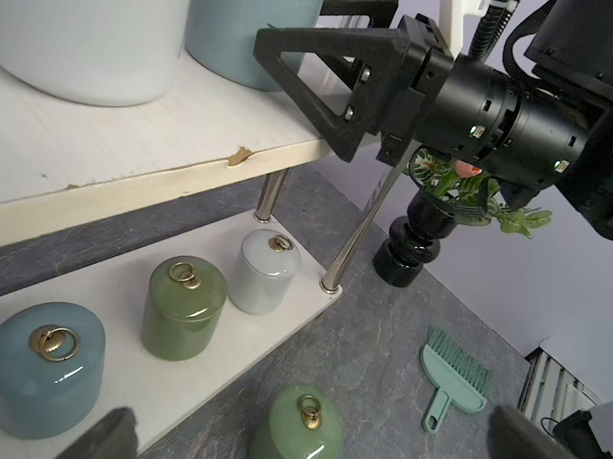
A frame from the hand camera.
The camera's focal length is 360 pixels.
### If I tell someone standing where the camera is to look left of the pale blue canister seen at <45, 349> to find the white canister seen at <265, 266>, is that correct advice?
No.

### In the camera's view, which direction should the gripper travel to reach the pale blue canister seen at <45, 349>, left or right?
Left.

